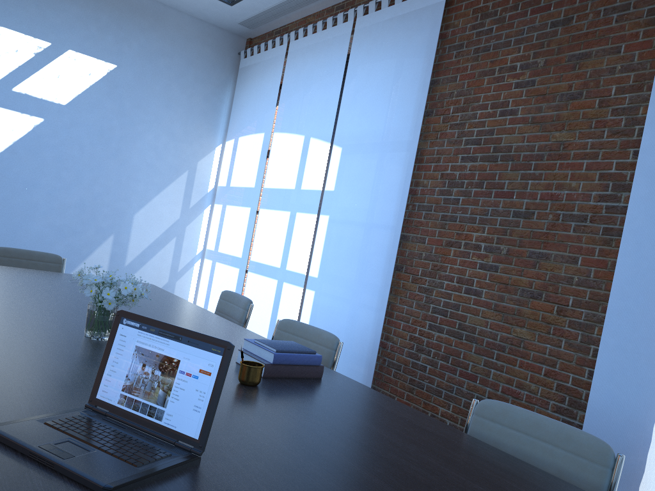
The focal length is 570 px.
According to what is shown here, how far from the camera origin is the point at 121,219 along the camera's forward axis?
715 centimetres

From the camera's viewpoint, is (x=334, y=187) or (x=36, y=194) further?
(x=36, y=194)

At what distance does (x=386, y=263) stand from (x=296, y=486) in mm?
3603

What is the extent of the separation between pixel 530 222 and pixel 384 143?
1.68m

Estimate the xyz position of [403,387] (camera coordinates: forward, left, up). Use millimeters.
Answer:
(4556, -609, -957)

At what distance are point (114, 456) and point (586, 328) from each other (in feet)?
9.78

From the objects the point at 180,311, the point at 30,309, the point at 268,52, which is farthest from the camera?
the point at 268,52

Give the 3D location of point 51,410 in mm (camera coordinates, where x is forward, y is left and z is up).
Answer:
(1465, 713, -367)

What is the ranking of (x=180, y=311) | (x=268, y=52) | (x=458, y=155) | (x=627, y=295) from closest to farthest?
1. (x=627, y=295)
2. (x=180, y=311)
3. (x=458, y=155)
4. (x=268, y=52)

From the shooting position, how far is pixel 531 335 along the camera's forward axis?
12.1 ft

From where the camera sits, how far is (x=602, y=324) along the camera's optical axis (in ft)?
10.9

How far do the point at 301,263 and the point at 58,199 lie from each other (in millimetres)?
3134

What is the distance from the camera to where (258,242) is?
6620 millimetres

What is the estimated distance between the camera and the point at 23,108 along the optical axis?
20.9ft

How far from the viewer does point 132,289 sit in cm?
230

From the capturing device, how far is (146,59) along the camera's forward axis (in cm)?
706

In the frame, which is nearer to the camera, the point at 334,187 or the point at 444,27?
the point at 444,27

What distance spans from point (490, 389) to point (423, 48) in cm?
285

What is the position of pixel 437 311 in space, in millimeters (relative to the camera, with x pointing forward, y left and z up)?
(4370, -851, -336)

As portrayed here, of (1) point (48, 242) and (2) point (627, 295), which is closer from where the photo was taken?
(2) point (627, 295)

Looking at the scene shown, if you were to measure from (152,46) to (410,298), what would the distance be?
4824mm

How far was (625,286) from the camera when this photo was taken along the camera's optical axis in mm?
3187

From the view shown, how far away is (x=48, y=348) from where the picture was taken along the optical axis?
206cm
